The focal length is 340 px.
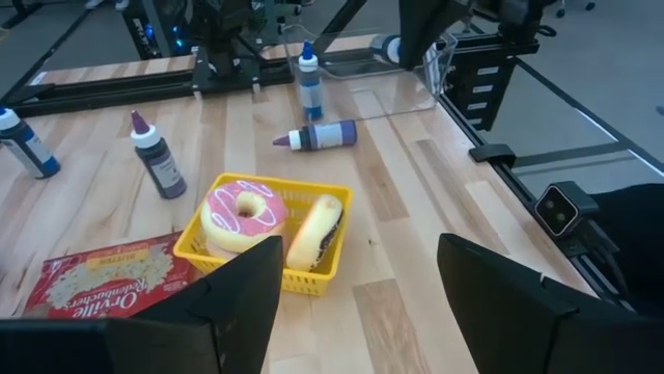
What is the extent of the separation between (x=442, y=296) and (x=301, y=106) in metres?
0.400

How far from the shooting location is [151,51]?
7.378 feet

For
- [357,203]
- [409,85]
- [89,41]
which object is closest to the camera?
[357,203]

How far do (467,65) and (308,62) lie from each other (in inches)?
15.71

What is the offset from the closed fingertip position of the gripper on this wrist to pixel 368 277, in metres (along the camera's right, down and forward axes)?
(0.026, 0.072, 0.240)

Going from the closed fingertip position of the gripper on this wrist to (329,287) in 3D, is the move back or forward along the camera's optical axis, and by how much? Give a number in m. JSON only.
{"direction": "forward", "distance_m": 0.234}

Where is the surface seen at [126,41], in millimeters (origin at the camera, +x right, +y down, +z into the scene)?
(-1948, -1396, 3112)

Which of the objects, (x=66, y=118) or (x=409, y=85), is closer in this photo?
(x=409, y=85)

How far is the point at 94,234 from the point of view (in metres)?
0.402

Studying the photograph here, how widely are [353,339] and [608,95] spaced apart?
2.740m

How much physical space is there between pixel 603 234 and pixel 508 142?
1743mm

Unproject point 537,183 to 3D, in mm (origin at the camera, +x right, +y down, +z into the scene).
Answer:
(1004, -35, 1645)

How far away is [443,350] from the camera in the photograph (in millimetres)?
296

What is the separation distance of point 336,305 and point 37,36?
4427 millimetres

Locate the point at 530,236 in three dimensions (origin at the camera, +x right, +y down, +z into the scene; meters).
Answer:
(0.224, 0.052, 0.380)

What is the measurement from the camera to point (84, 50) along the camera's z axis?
9.818 feet

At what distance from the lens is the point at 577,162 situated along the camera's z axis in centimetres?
175.1

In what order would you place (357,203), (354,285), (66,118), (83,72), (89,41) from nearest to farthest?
(354,285), (357,203), (66,118), (83,72), (89,41)

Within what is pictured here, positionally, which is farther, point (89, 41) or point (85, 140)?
point (89, 41)

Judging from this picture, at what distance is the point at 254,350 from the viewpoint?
7.8 cm

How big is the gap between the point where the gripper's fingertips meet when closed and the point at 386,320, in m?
0.236

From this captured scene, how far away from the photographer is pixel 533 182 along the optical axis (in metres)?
1.651

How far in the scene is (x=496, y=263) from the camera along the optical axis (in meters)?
0.082

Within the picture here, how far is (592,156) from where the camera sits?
5.844ft

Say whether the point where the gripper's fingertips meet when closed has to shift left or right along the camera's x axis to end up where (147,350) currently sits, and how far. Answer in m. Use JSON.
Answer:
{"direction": "left", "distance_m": 0.032}

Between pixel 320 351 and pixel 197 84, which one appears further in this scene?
pixel 197 84

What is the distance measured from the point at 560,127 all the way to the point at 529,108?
0.240 meters
